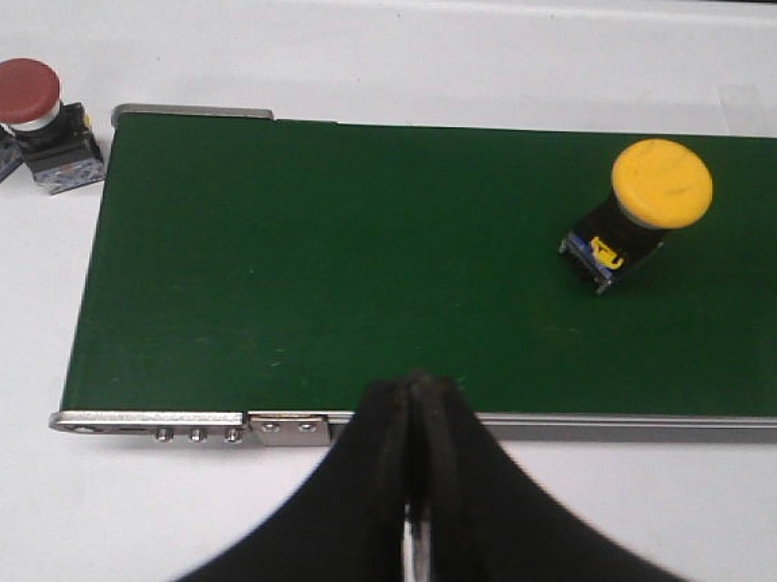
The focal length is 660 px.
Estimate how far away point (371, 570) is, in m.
0.07
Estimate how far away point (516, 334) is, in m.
0.30
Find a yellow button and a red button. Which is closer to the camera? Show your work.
Yellow button: pixel (662, 180), depth ≈ 25.5 cm
Red button: pixel (18, 91), depth ≈ 33.0 cm
Compare the depths: 25.5 < 33.0
Closer to the camera: yellow button
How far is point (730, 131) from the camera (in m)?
0.44
